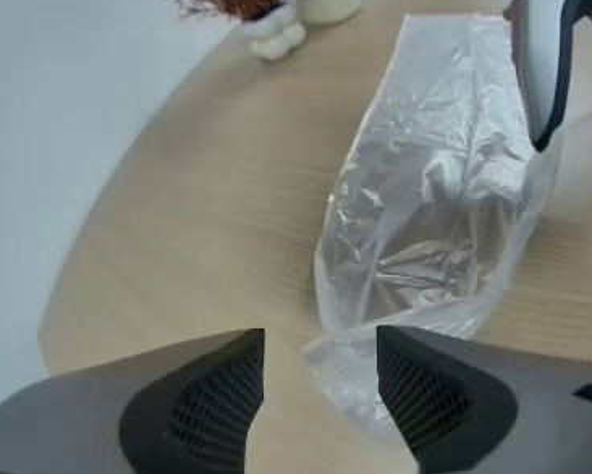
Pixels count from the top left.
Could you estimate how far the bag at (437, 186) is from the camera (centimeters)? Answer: 18.3 centimeters.
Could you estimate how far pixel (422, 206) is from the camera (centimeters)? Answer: 18.3 centimeters.
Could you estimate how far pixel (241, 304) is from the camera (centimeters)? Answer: 21.9 centimeters.
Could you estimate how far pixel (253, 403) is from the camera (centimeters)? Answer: 9.1 centimeters.
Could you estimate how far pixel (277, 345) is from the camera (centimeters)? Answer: 19.2 centimeters.
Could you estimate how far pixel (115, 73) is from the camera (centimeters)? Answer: 41.5 centimeters.
